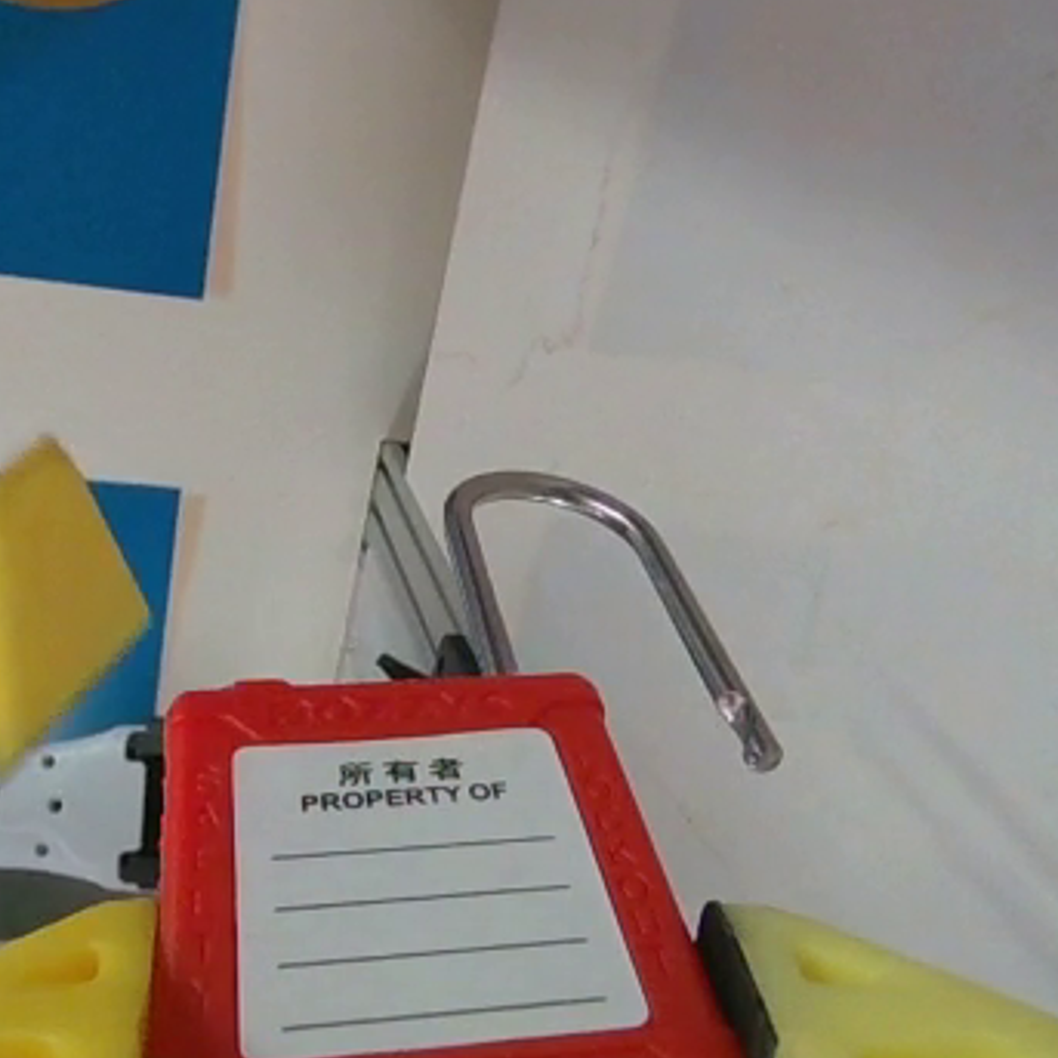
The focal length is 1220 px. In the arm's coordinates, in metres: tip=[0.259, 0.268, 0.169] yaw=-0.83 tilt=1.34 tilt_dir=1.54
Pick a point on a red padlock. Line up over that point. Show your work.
Red padlock: at (439, 960)
Where the gripper would land: right of the picture
Offset right in the picture ≈ 0.013 m (as if seen from straight overhead; perspective puts the point's pixel left of the landing spot)
Offset up in the picture ≈ 0.001 m
Picture right, in the arm's axes = (cos(yaw), sin(yaw)) = (cos(-0.83), sin(-0.83)) = (0.675, -0.738)
Picture up, in the arm's axes = (-sin(yaw), cos(yaw)) = (0.738, 0.675)
Move = offset right × picture right + offset up × picture up = 0.013 × (0.675, -0.738) + 0.001 × (0.738, 0.675) = (0.010, -0.009) m
Goal = tip + move = (0.259, 0.268) + (0.010, -0.009) = (0.269, 0.259) m
Length of the move = √(0.010² + (-0.009)²) = 0.013 m
Already lined up (within 0.02 m)? 0.013 < 0.02, so yes
